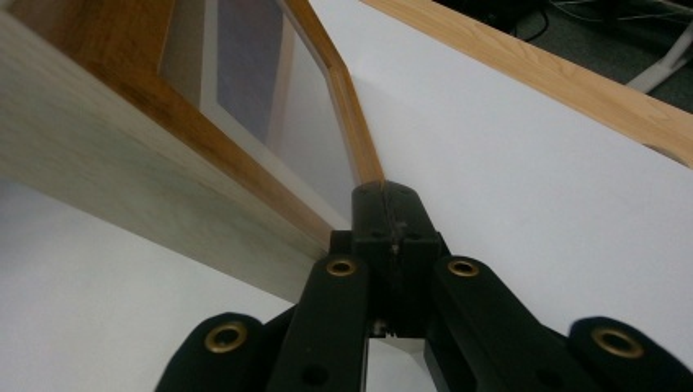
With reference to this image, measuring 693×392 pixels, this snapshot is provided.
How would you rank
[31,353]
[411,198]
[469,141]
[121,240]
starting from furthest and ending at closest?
[469,141] > [121,240] > [31,353] > [411,198]

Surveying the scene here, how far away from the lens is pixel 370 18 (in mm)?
406

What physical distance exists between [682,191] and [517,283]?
145mm

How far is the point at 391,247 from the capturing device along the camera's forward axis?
0.263 feet

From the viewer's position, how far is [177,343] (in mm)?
196

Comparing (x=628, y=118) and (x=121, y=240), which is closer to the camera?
(x=121, y=240)

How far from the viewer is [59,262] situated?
0.758 ft

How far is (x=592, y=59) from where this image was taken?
1340mm

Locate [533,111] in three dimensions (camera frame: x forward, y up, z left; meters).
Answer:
(0.298, 0.071, -0.158)

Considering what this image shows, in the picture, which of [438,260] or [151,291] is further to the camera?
[151,291]

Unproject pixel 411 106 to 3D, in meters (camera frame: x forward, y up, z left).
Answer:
(0.309, 0.077, -0.057)

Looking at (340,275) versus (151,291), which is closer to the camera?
(340,275)

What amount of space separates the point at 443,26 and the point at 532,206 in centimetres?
27.7

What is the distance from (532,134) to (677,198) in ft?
0.332

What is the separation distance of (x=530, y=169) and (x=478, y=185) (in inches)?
1.72

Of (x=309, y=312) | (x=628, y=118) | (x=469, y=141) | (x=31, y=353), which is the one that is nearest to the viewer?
(x=309, y=312)

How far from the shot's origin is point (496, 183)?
0.833 ft

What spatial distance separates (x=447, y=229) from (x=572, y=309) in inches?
3.21

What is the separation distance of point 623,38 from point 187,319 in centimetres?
184.4

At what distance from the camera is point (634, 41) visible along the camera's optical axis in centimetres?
139.5

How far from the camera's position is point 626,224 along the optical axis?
229 millimetres

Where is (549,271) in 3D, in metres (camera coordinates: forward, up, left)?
(0.211, -0.046, -0.122)

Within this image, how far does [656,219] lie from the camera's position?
0.754 ft
